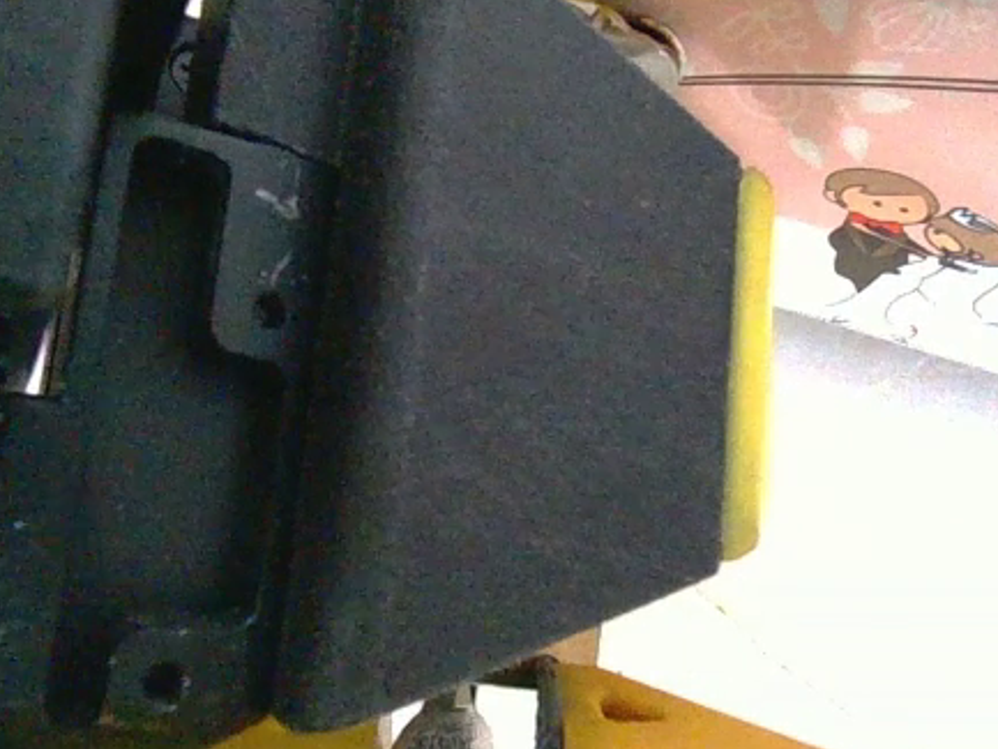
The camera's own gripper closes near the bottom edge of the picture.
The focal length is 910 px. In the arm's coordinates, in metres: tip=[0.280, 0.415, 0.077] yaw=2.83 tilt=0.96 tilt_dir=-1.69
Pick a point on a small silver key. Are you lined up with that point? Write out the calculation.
Small silver key: pixel (448, 738)
Spot straight below the gripper: (469, 720)
Offset right in the picture ~ -0.002 m
Offset up in the picture ~ -0.002 m
Picture right, in the arm's axes = (cos(yaw), sin(yaw)) = (cos(2.83), sin(2.83)) = (-0.952, 0.307)
Picture up, in the arm's axes = (-sin(yaw), cos(yaw)) = (-0.307, -0.952)
Move = offset right * picture right + offset up * picture up = -0.002 * (-0.952, 0.307) + (-0.002) * (-0.307, -0.952) = (0.003, 0.001) m
Goal = tip + move = (0.280, 0.415) + (0.003, 0.001) = (0.283, 0.416) m
Distance to move = sqrt(0.003**2 + 0.001**2) = 0.003 m
Lined up (within 0.02 m)? 0.003 < 0.02, so yes
